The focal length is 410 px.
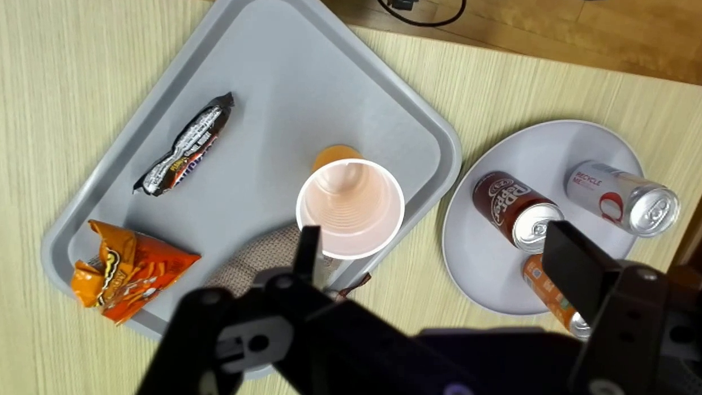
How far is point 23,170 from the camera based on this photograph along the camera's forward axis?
424 mm

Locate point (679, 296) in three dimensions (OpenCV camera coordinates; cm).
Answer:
(9.0, 2.7, 11.2)

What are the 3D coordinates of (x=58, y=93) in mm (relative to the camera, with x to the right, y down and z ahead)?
(-283, -101, 402)

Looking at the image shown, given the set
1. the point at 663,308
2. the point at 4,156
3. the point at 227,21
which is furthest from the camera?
the point at 4,156

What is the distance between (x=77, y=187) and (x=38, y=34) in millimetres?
150

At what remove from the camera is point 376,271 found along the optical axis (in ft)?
1.705

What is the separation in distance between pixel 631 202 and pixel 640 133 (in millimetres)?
140

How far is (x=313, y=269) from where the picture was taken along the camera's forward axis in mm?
124

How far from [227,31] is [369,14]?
2.525ft

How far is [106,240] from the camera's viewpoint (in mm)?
394

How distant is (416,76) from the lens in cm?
43.7

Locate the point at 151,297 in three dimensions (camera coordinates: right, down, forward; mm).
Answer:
(-221, 111, 462)

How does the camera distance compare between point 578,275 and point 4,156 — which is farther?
point 4,156

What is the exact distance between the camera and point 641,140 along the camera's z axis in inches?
19.66

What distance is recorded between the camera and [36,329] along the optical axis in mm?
491

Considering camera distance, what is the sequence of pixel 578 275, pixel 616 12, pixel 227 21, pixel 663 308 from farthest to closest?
pixel 616 12, pixel 227 21, pixel 578 275, pixel 663 308

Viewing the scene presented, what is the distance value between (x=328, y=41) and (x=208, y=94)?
0.132m

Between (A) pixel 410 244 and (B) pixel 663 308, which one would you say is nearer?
(B) pixel 663 308

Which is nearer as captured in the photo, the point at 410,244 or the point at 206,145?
the point at 206,145

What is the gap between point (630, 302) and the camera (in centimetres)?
9.4

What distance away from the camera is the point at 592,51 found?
1194 millimetres

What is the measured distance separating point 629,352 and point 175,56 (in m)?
0.428

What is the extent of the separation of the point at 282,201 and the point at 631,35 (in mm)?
1245
